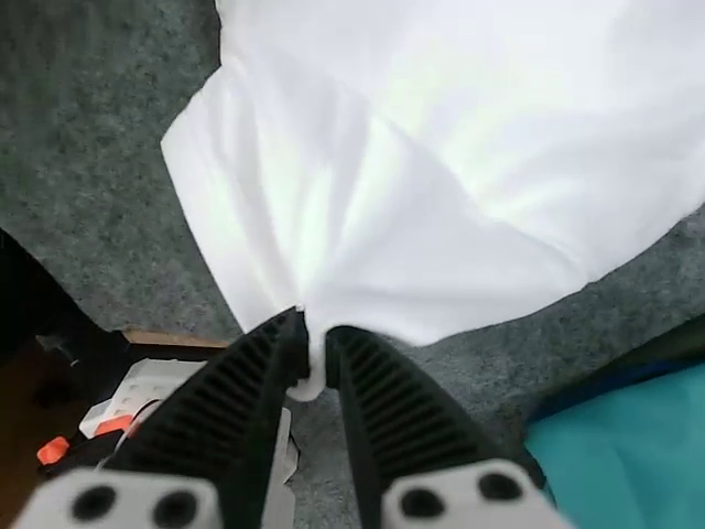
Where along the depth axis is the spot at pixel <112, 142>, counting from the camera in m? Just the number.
0.21
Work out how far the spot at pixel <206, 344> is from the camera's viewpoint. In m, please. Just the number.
0.25
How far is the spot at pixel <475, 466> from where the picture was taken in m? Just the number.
0.08
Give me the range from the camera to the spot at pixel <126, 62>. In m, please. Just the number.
0.20
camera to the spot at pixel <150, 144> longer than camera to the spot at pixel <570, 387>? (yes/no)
no
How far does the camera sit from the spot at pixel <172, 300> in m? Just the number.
0.24
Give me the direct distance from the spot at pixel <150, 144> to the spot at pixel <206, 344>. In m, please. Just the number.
0.10
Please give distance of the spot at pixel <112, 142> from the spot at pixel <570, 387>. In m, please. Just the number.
0.25
